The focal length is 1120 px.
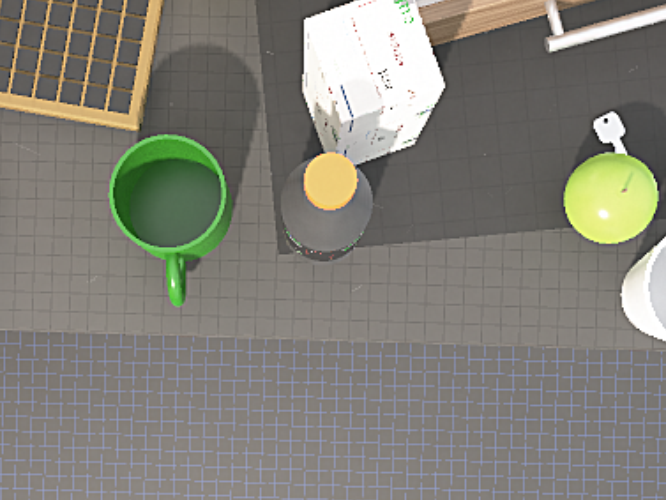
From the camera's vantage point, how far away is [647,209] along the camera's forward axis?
827mm

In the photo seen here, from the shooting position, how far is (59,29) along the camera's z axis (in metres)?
0.868

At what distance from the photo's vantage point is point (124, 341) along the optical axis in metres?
1.759

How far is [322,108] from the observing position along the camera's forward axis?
2.547 feet

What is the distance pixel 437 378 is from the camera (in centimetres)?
176.9

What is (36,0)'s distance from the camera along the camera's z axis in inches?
34.10

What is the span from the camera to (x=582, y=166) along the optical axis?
843 mm

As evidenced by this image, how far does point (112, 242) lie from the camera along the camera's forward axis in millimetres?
867

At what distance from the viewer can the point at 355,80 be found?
0.694 metres
